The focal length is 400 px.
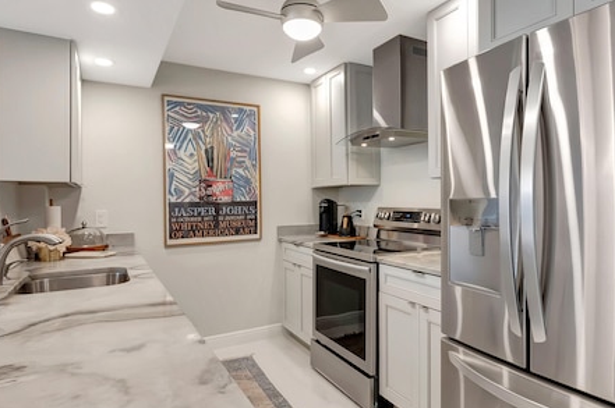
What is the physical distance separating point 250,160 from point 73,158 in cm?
150

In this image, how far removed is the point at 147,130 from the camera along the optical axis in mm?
3288

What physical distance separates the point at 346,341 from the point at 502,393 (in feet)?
4.78

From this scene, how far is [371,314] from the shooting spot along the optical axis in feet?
7.52

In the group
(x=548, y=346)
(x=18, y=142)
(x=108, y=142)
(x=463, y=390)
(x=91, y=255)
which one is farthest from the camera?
(x=108, y=142)

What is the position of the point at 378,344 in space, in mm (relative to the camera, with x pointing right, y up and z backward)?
(420, -816, -2282)

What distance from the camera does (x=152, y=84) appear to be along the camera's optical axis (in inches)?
129

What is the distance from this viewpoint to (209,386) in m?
0.72

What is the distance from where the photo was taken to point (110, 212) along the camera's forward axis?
10.4 feet

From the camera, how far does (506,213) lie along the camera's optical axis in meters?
1.16

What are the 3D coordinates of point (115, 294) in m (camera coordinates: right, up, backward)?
(-0.67, -0.32, -1.46)

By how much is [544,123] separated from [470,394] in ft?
3.09

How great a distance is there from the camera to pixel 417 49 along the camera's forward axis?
8.69ft

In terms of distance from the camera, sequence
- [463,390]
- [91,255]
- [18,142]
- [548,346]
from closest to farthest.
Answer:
[548,346]
[463,390]
[18,142]
[91,255]

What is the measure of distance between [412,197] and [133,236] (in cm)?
219

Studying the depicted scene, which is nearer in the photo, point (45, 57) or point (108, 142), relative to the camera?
point (45, 57)

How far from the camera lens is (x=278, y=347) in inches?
133

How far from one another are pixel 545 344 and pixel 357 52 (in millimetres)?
2475

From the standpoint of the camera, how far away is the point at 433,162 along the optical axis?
2.26 m

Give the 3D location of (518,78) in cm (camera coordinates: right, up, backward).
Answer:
(64, 38, -116)

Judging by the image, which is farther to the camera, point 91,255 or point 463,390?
point 91,255

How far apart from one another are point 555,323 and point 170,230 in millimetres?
2902

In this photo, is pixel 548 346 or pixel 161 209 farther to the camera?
pixel 161 209
